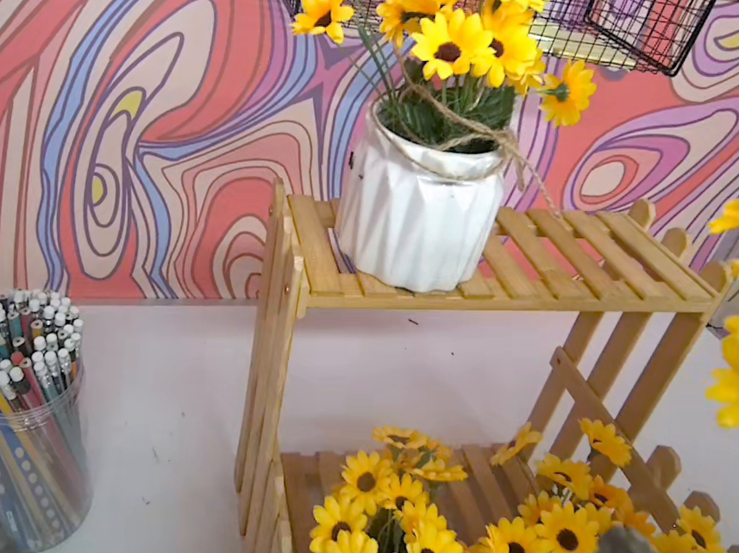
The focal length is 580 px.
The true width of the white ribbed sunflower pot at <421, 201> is 85 mm.
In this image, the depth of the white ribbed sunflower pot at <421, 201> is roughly 306 mm.
